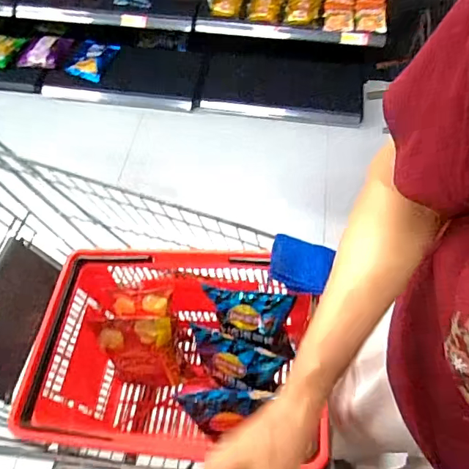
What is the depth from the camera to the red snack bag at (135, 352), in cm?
89.5
